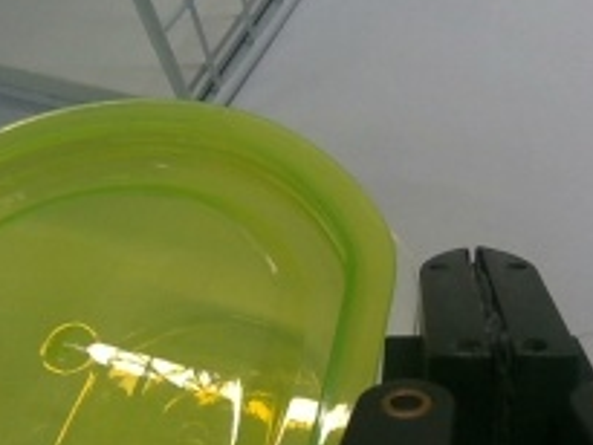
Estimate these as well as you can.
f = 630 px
In this image, the depth of the spot at pixel <490, 443> is roughly 0.075 metres.
The scene depth at the spot at pixel <475, 371> is 0.075 metres.
The spot at pixel <131, 443> lies at roughly 0.148 metres from the camera.
Between the spot at pixel <409, 27> and the spot at pixel <336, 50>, the distance is 0.028 metres.
Relative to the camera, the spot at pixel <336, 50> sits at a depth of 0.230 metres.
The spot at pixel <345, 99> lies at roughly 0.215 metres from the camera.
From the viewpoint of this photo, the spot at pixel <99, 290> is 0.183 metres away.
